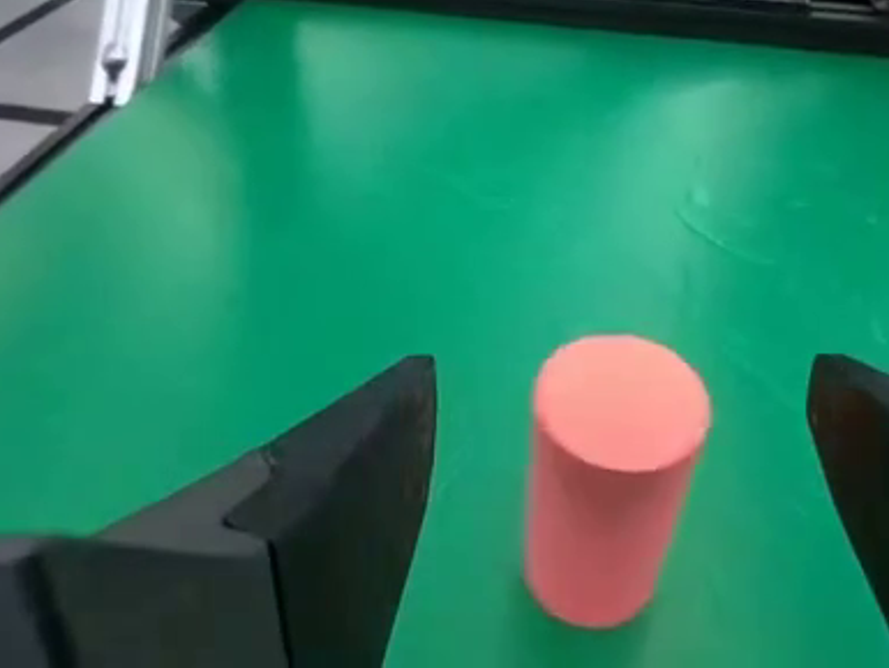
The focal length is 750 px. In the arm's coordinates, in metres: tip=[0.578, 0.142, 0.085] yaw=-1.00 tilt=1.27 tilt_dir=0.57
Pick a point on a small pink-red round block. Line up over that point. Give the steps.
Small pink-red round block: pixel (613, 472)
Spot straight below the gripper: (622, 438)
Error right in the picture ≈ -0.002 m
Error up in the picture ≈ -0.005 m
Picture right, in the arm's axes = (cos(yaw), sin(yaw)) = (cos(-1.00), sin(-1.00)) = (0.540, -0.841)
Picture up, in the arm's axes = (-sin(yaw), cos(yaw)) = (0.841, 0.540)
Move = error right × picture right + error up × picture up = -0.002 × (0.540, -0.841) + (-0.005) × (0.841, 0.540) = (-0.005, -0.001) m
New position = tip + move = (0.578, 0.142) + (-0.005, -0.001) = (0.573, 0.141) m
Length of the move = √((-0.005)² + (-0.001)²) = 0.005 m
Already lined up (within 0.02 m)? 0.005 < 0.02, so yes
